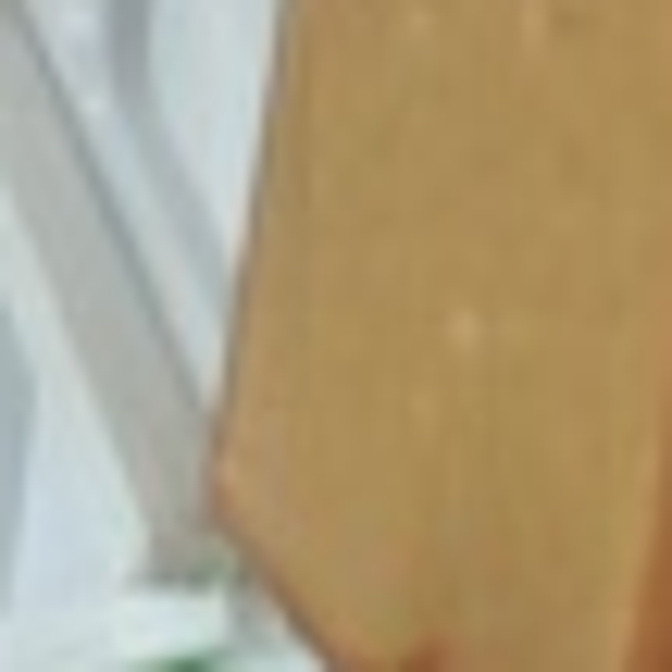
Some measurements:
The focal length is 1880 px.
Estimate the camera's range to point x=454, y=130. Tell me briefly. Answer: Close to 12.6 cm.
In terms of distance from the camera, does point x=628, y=653 exceed point x=93, y=143? Answer yes or no. Answer: no
Tell me which of point x=392, y=566 and point x=267, y=491 is more distant from the lens. Tell me briefly. Answer: Point x=267, y=491, I'd say.
Say the depth of point x=392, y=192. Tell me briefly. Answer: Depth: 13.5 cm.
